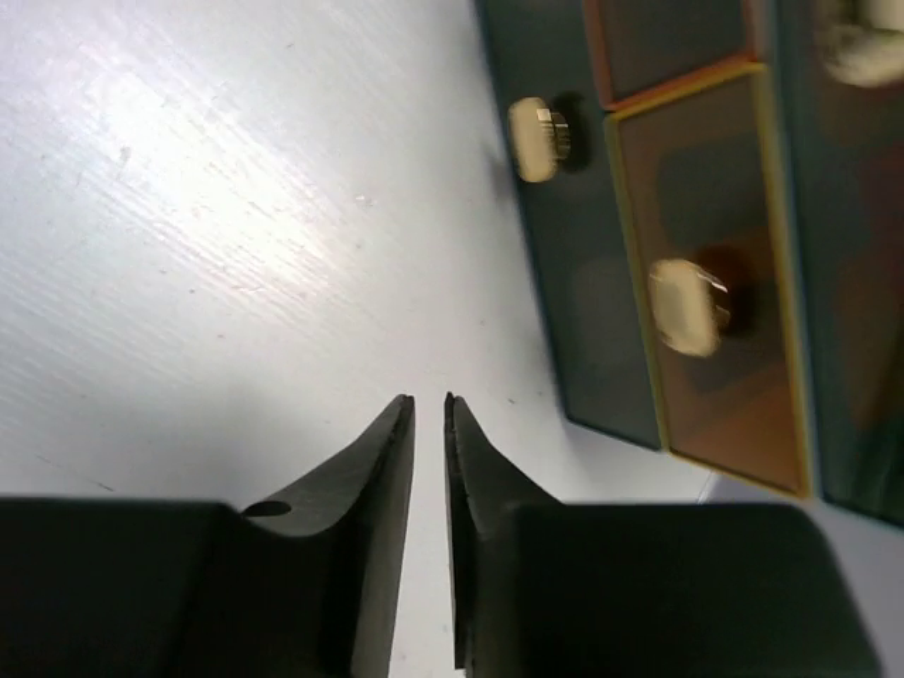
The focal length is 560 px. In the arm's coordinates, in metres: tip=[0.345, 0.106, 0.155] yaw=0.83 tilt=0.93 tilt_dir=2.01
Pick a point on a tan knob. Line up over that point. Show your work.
Tan knob: pixel (541, 137)
Spot straight below the gripper: (310, 367)
Error right in the image ≈ 0.098 m
Error up in the image ≈ 0.112 m
Image right, in the arm's axes = (cos(yaw), sin(yaw)) = (cos(0.83), sin(0.83)) = (0.675, 0.738)
Image up, in the arm's axes = (-sin(yaw), cos(yaw)) = (-0.738, 0.675)
Move = error right × image right + error up × image up = 0.098 × (0.675, 0.738) + 0.112 × (-0.738, 0.675) = (-0.017, 0.148) m
New position = tip + move = (0.345, 0.106) + (-0.017, 0.148) = (0.328, 0.254) m
Length of the move = √((-0.017)² + 0.148²) = 0.149 m
Already lined up (within 0.02 m)? 0.149 ≥ 0.02, so no
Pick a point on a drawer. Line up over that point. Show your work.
Drawer: pixel (692, 149)
Spot straight below the gripper: (310, 367)
Error right in the image ≈ 0.117 m
Error up in the image ≈ 0.090 m
Image right, in the arm's axes = (cos(yaw), sin(yaw)) = (cos(0.83), sin(0.83)) = (0.675, 0.738)
Image up, in the arm's axes = (-sin(yaw), cos(yaw)) = (-0.738, 0.675)
Move = error right × image right + error up × image up = 0.117 × (0.675, 0.738) + 0.090 × (-0.738, 0.675) = (0.013, 0.147) m
New position = tip + move = (0.345, 0.106) + (0.013, 0.147) = (0.358, 0.253) m
Length of the move = √(0.013² + 0.147²) = 0.148 m
Already lined up (within 0.02 m)? 0.148 ≥ 0.02, so no
